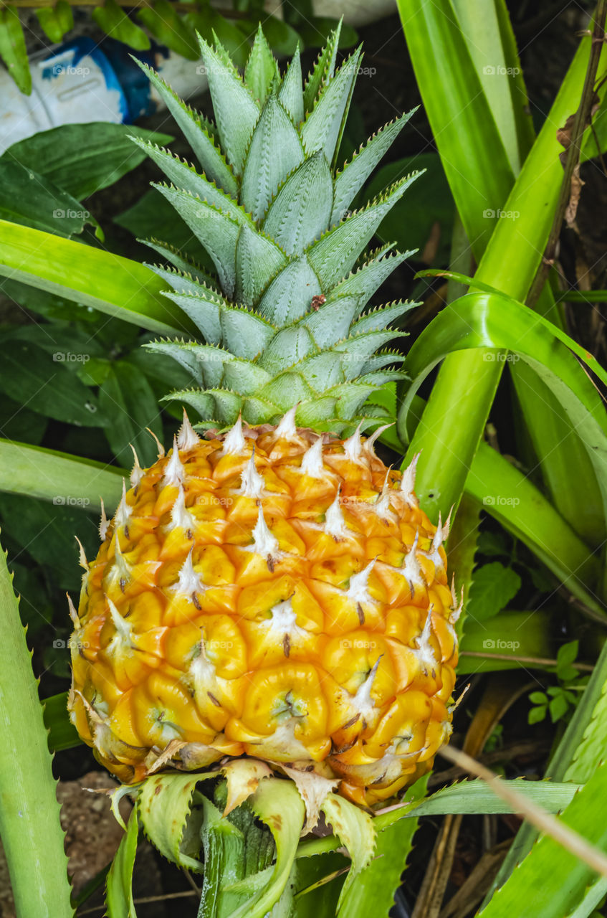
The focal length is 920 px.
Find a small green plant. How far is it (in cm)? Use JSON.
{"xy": [562, 691], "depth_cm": 40.4}
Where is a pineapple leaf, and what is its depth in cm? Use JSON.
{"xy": [229, 104], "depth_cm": 31.8}
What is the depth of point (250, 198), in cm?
32.1
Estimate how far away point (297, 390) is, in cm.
31.8
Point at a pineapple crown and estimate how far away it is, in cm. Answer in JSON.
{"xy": [279, 247], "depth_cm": 31.1}
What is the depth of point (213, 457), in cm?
31.4
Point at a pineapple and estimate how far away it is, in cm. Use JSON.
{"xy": [273, 475], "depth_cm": 30.2}
